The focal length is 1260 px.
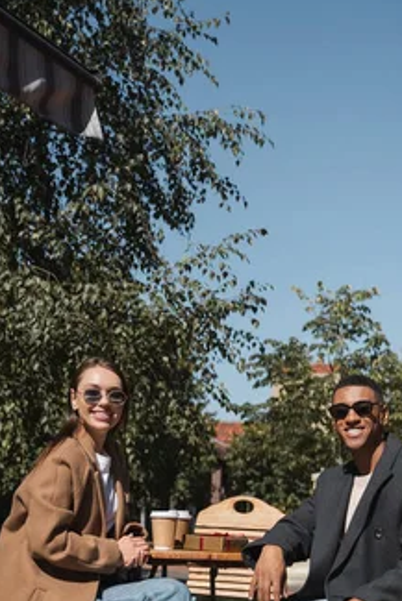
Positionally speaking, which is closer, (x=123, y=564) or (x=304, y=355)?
(x=123, y=564)

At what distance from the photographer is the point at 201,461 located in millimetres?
13518

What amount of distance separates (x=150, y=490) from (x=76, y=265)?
24.7 feet

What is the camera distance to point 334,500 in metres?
5.21

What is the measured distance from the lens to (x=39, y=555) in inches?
177

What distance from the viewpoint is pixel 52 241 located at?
12.2 meters

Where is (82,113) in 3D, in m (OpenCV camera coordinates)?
(-0.40, -0.63, 4.30)

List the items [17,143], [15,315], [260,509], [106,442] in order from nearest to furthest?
[106,442] → [260,509] → [15,315] → [17,143]

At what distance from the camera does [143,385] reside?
12.1 meters

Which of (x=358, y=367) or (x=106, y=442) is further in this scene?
(x=358, y=367)

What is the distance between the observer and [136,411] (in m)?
12.1

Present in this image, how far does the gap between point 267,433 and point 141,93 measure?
12.1 m

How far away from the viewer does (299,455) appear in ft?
78.4

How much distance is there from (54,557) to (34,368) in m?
7.10

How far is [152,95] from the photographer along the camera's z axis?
1424 cm

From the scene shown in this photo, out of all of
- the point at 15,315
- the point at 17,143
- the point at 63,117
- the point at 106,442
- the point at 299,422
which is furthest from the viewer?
the point at 299,422

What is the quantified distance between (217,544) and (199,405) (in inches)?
290

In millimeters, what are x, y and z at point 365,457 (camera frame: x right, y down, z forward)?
(696, 664, 5263)

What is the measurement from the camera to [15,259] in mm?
12352

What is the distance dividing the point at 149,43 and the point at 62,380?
4223 mm

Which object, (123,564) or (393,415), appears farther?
(393,415)

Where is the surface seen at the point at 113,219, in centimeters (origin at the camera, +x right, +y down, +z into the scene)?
(-88, -82, 1282)

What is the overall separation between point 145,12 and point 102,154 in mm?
1734
